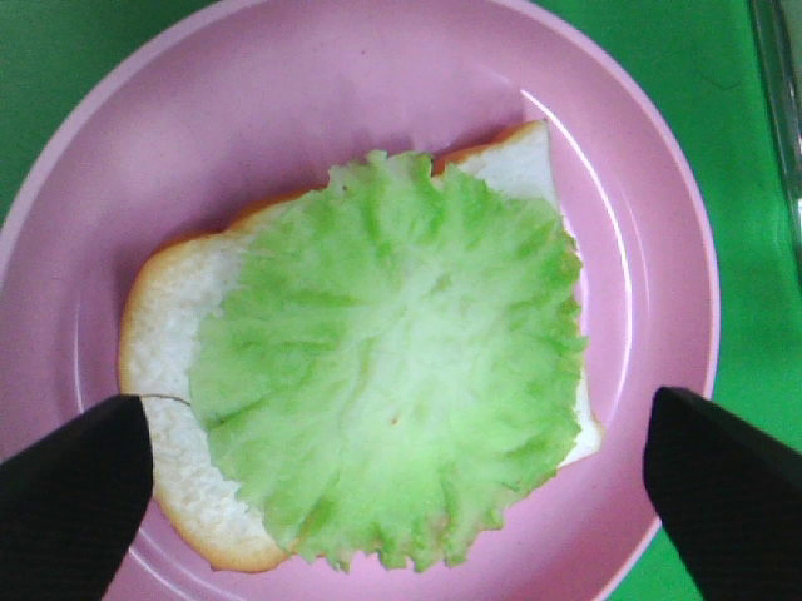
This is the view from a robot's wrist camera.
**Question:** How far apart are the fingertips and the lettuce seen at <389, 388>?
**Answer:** Around 2.1 inches to the lettuce seen at <389, 388>.

